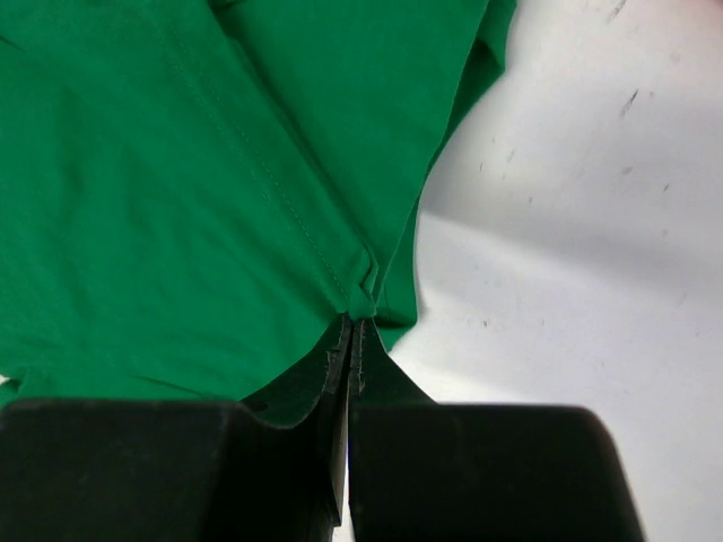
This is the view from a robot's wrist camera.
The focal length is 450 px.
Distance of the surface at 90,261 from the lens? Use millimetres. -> Roughly 253 millimetres
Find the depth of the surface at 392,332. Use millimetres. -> Roughly 245 millimetres
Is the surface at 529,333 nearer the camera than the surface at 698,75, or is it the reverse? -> The surface at 698,75
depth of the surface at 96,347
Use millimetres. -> Roughly 280 millimetres
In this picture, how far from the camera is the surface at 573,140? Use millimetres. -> Roughly 196 millimetres
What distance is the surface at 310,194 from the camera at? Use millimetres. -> Roughly 217 millimetres
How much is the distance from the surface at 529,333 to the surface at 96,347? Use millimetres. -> Roughly 264 millimetres
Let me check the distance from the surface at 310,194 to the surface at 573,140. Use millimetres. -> Roughly 123 millimetres
